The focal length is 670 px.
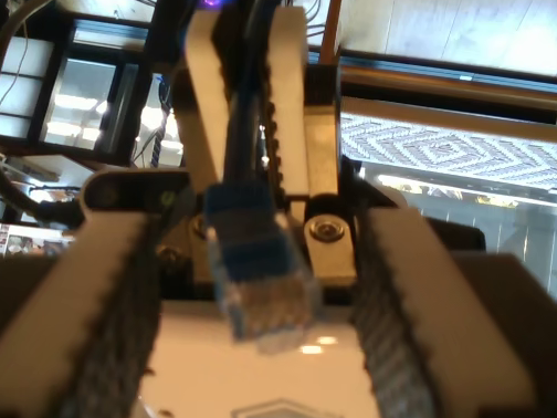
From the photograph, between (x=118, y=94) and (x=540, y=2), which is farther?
(x=118, y=94)

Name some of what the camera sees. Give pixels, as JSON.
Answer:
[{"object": "plug", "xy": [261, 283]}]

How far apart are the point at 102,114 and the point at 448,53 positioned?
1.268m

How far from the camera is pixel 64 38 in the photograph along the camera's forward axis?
8.348 feet

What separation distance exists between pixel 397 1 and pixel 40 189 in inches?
47.19

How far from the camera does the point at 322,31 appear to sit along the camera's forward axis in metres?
2.192

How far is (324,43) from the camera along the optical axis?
2.031m

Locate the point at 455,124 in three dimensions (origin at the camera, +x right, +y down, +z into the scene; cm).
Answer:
(51.7, -24.6, 199.1)

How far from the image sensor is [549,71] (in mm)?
2202

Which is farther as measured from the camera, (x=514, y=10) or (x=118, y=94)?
(x=118, y=94)

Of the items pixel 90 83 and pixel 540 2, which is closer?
pixel 540 2

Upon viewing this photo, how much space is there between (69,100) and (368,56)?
3.720 feet

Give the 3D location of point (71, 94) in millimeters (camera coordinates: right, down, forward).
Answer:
(-786, -433, 2565)

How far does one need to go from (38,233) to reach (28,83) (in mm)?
629

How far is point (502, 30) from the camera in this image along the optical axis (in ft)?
6.712

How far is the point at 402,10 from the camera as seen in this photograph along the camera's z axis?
2034 millimetres

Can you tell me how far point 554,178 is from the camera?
2171 mm

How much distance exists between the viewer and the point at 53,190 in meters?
2.023
